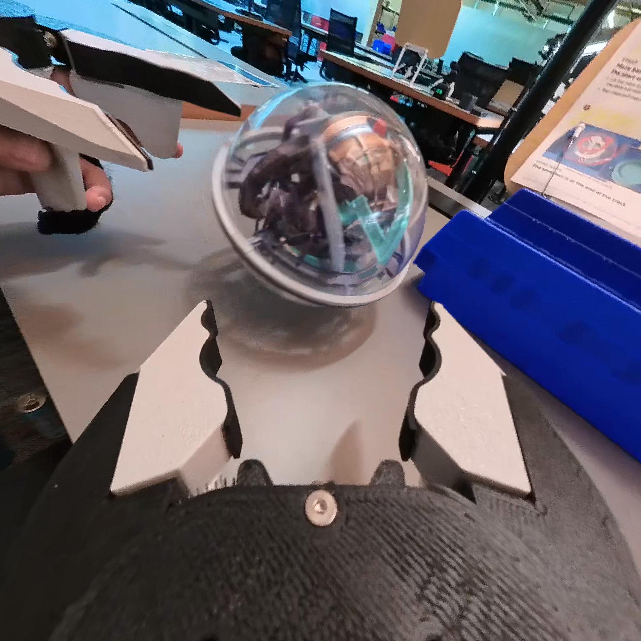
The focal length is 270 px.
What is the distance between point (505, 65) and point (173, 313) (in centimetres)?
643.4

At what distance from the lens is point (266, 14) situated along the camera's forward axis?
3158 millimetres

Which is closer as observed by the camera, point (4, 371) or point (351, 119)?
point (351, 119)

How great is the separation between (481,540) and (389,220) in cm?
16.1

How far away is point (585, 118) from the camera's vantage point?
0.35 meters

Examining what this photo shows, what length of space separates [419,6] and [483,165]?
1357 mm

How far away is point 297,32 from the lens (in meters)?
3.39

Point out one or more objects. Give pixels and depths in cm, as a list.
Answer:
- blue bin (541, 305): 23.2 cm

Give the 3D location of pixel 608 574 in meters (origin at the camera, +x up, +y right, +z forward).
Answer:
(-0.043, 0.048, 0.045)

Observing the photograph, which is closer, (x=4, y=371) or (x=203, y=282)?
(x=203, y=282)

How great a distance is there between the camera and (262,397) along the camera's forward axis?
18.6cm

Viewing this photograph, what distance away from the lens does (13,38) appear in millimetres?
141

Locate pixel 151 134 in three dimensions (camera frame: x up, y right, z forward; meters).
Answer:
(0.135, -0.123, 0.195)

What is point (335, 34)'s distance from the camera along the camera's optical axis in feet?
11.57

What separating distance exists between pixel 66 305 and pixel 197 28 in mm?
4334

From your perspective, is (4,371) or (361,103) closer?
(361,103)

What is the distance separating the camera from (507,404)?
7.4 centimetres

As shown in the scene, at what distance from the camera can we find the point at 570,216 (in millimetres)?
339
